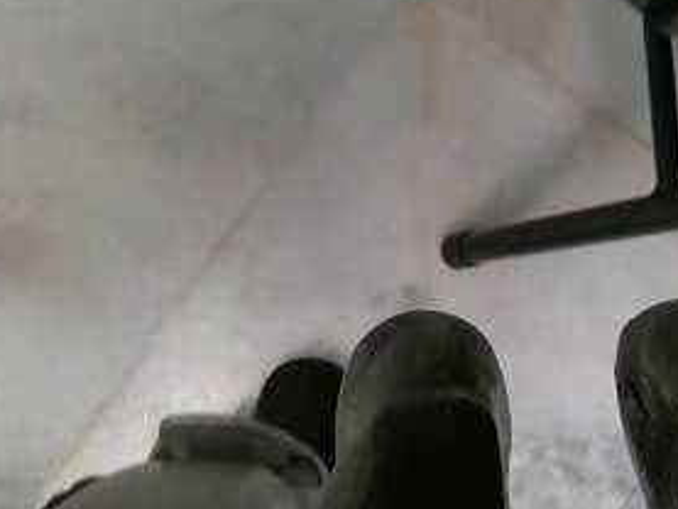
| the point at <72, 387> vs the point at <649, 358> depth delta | 57.0cm. |
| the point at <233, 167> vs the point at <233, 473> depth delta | 36.9cm. |
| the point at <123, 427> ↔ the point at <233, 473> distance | 39.4cm. |
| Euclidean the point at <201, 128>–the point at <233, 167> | 3.2cm. |
